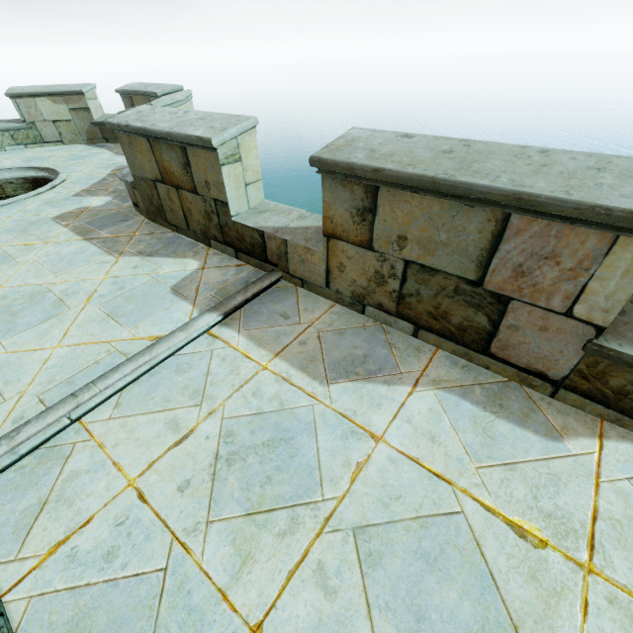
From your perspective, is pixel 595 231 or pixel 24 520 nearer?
pixel 595 231

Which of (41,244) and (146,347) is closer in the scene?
(146,347)

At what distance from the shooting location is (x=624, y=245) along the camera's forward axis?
5.66 feet

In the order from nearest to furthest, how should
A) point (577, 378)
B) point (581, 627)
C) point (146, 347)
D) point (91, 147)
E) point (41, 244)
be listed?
point (581, 627) < point (577, 378) < point (146, 347) < point (41, 244) < point (91, 147)

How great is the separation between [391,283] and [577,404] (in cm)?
167

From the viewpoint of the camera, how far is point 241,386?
104 inches

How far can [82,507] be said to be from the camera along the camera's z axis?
1964 millimetres

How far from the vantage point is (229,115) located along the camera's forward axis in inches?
146

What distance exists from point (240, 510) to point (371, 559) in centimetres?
80

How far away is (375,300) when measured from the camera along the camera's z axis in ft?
10.1

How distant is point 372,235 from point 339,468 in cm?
183

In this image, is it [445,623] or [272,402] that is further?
[272,402]

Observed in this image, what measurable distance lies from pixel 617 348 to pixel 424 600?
6.13ft

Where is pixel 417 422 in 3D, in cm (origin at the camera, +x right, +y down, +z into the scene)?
(75, 79, 234)

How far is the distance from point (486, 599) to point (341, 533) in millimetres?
762

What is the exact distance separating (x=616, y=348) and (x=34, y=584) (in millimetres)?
3620

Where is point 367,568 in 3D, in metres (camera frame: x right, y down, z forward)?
(0.27, 1.35, 1.70)

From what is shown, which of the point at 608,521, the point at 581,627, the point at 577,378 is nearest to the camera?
the point at 581,627

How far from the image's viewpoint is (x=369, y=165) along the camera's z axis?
2338 mm

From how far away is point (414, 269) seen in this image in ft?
8.61

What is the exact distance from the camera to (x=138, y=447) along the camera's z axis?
2.26 metres

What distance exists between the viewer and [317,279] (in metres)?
3.45

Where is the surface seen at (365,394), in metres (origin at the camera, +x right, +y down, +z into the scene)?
(0.39, 0.62, 2.55)
